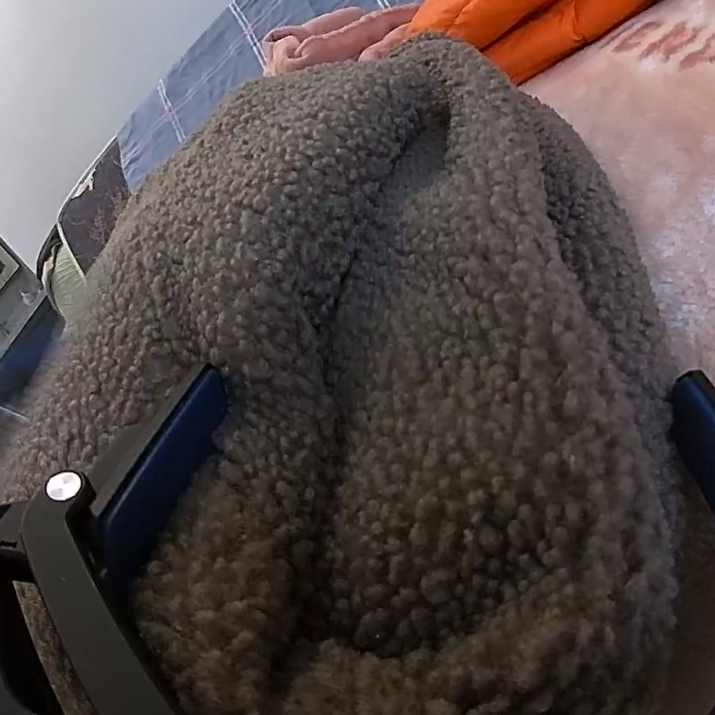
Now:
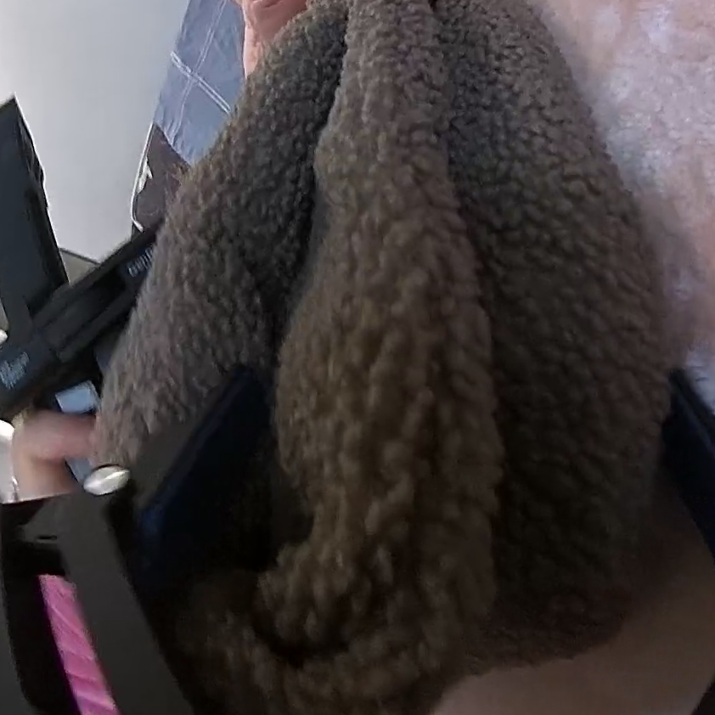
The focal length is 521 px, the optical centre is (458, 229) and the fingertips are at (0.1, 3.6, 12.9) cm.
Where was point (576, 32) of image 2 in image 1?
[624, 188]
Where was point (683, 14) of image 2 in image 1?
out of view
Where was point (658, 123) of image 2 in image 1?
[699, 282]
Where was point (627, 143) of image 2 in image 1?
[665, 296]
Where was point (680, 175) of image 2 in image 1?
[714, 329]
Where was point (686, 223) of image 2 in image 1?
[714, 370]
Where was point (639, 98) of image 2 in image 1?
[684, 258]
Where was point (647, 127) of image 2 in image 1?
[688, 284]
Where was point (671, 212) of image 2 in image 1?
[698, 360]
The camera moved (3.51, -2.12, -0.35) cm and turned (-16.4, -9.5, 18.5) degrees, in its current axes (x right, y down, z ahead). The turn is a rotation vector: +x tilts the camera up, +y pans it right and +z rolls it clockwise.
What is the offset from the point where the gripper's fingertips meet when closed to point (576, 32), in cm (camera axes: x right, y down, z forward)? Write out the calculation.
Same point in image 1: (624, 188)
Lens distortion: large, but it mostly cancels out here
Without the rotation = (624, 188) rotated by (16.4, 9.5, -18.5) degrees = (692, -53)
Shift in x = 692 - 576 = 116 px
Pixels from centre = 692 - 458 = 234 px
Depth = (focal length * move right - pixels from centre * move ahead) / shift = (521 * 3.51 - 234 * (-0.35)) / 116 = (1828.71 - (-81.9)) / 116 = 1910.61 / 116 = 16.5 cm
Right of the camera ~ 4.0 cm
Down from the camera ~ -6.7 cm
Offset = (right, down, depth) - fingertips = (4.0, -6.7, 16.5) - (0.1, 3.6, 12.9) = (3.9, -10.3, 3.6) cm
Between the fingers? no
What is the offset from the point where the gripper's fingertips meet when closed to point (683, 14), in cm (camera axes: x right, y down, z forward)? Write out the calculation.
Same point in image 1: out of view, so can't triangulate
Depth ~ 12.0 cm
Right of the camera ~ 5.9 cm
Down from the camera ~ -5.7 cm
Offset = (right, down, depth) - fingertips = (5.9, -5.7, 12.0) - (0.1, 3.6, 12.9) = (5.8, -9.3, -0.9) cm
Between the fingers? no
